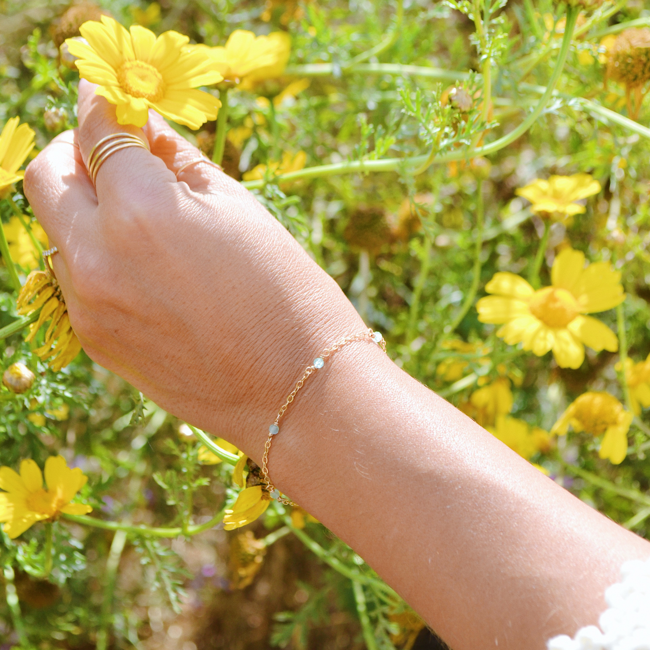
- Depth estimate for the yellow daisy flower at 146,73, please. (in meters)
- It's roughly 0.276 meters from the lens.
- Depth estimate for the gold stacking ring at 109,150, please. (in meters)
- It's roughly 0.262 meters from the lens.
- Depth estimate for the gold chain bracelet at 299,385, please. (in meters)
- It's roughly 0.256 meters from the lens.
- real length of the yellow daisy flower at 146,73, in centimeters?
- Probably 5.2 centimeters.
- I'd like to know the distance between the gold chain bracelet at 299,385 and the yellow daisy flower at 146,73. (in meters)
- Best guess: 0.112 meters.
